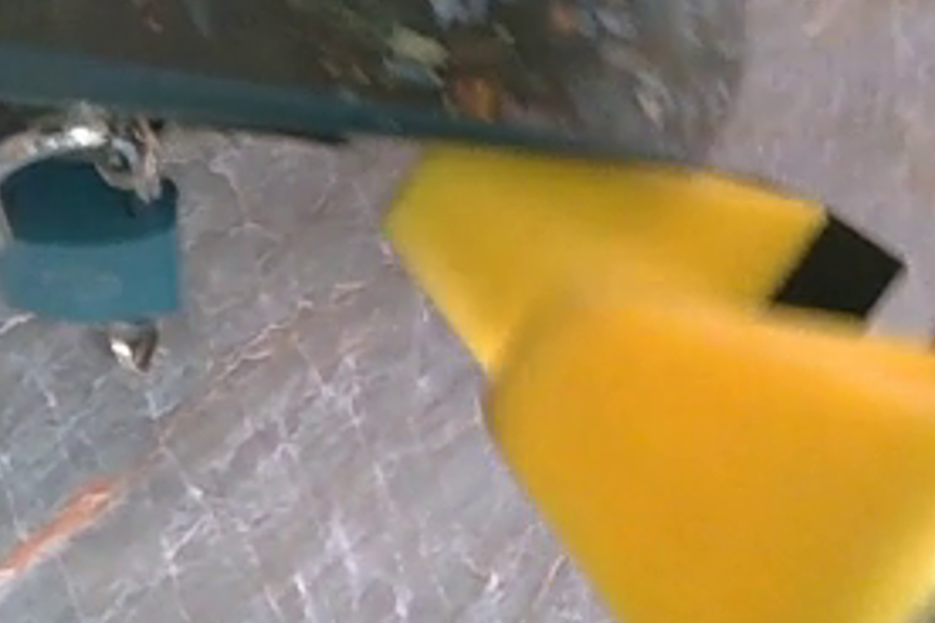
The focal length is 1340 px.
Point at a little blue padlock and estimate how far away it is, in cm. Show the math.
Location: (86, 255)
Opposite edges: (81, 160), (81, 323)
Apparent span = 323 - 160 = 163 px
True span ~ 2.1 cm
Depth = focal length * true span / apparent span = 1340 * 2.1 / 163 = 17.3 cm
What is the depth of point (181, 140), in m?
0.206
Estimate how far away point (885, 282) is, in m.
0.193
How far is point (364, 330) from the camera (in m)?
0.249
